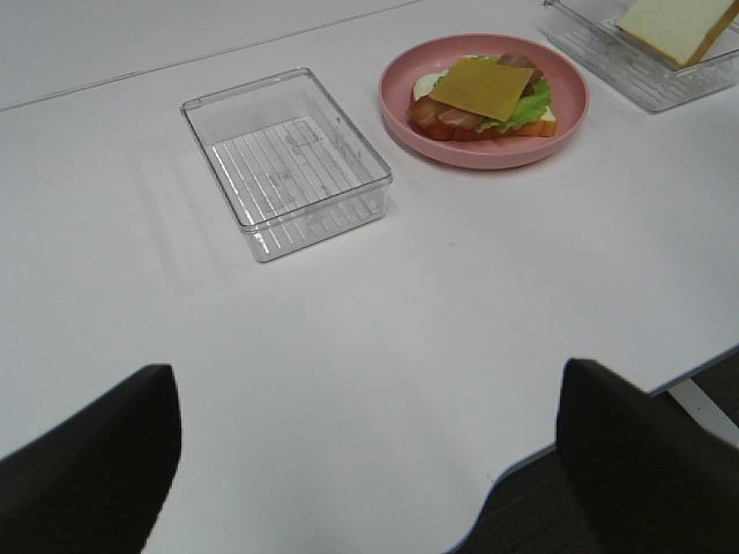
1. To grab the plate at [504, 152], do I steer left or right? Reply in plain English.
The plate is positioned to the gripper's right.
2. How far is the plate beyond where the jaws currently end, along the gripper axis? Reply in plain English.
The forward offset of the plate from the gripper's fingertips along the tool axis is 16.2 in.
